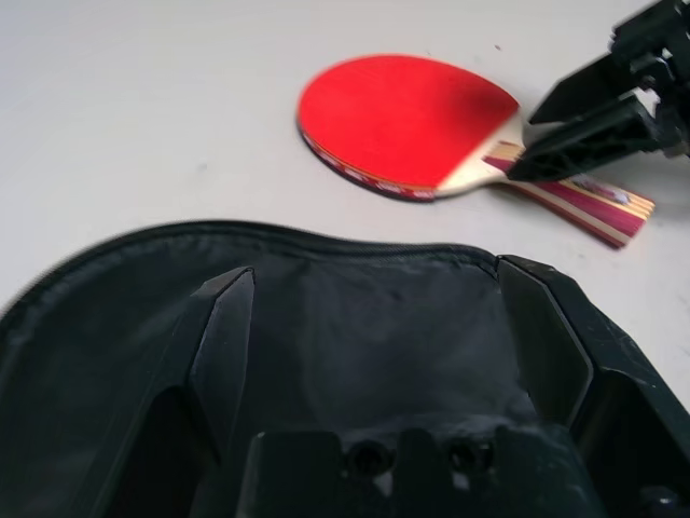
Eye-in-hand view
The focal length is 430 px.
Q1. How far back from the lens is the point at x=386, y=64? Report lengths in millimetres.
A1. Close to 363 mm.

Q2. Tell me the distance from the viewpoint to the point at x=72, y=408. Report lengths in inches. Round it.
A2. That's 7 in.

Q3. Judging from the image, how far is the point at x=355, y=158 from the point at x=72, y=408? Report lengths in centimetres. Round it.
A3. Around 21 cm, point to point.

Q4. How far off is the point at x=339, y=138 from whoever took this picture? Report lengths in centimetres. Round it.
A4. Its depth is about 30 cm.

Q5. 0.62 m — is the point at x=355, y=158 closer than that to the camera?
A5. Yes

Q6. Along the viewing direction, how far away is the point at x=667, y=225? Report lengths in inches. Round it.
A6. About 11 in.

